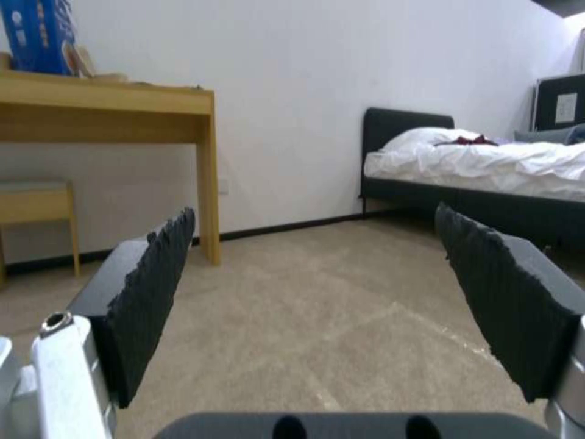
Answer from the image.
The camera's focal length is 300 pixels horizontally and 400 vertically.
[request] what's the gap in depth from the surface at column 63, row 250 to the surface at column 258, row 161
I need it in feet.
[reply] 2.0 feet.
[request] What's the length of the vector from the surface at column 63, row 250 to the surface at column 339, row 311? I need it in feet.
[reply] 5.4 feet.
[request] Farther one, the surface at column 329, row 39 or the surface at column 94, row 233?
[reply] The surface at column 329, row 39.
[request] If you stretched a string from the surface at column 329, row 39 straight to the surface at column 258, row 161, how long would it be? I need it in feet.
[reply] 3.4 feet.
